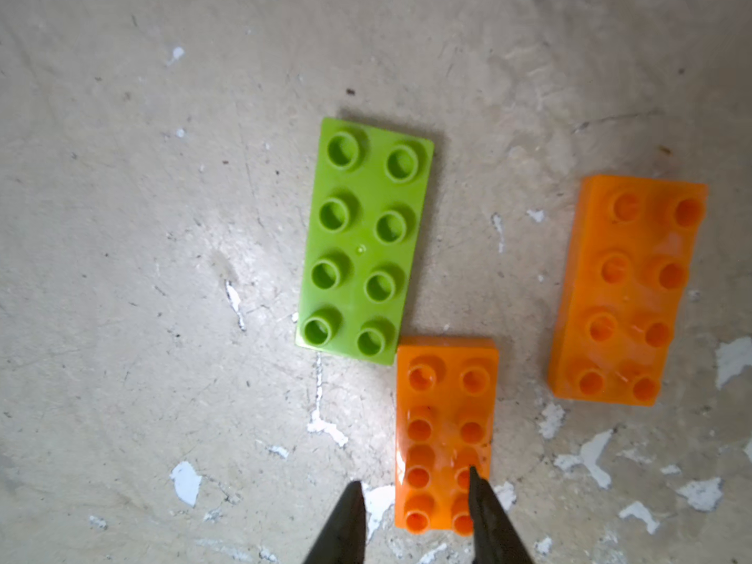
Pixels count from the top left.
To grasp the lime green lego brick @ (372, 167), what opening width is needed?
A. 0.119 m B. 0.061 m C. 0.031 m
C
From this photo, how wide is the orange brick @ (639, 217)?
A. 0.070 m B. 0.033 m
B
Please report the distance between the lens and the lime green lego brick @ (372, 167).
A. 0.147 m B. 0.099 m C. 0.218 m
B
What's the spatial distance between the orange brick @ (639, 217) and the lime green lego brick @ (372, 167)?
A. 0.152 m B. 0.106 m C. 0.219 m D. 0.073 m
D
